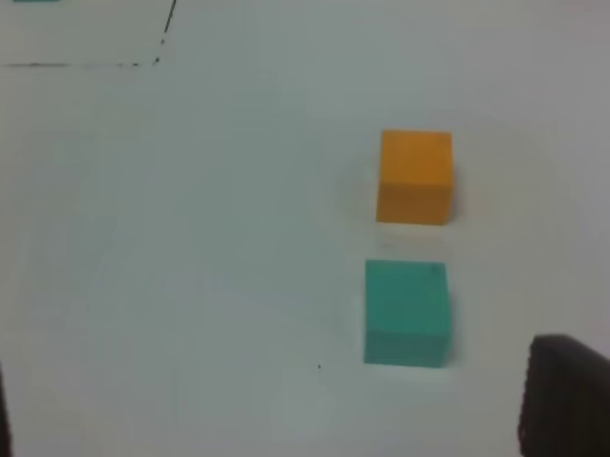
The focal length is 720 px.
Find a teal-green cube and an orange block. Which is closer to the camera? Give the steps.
Teal-green cube: pixel (409, 315), depth ≈ 35.6 cm
Orange block: pixel (416, 180), depth ≈ 40.6 cm
Compare the depths: 35.6 < 40.6
Closer to the camera: teal-green cube
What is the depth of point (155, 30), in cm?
57.3
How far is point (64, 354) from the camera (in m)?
0.40
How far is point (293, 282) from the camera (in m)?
0.41
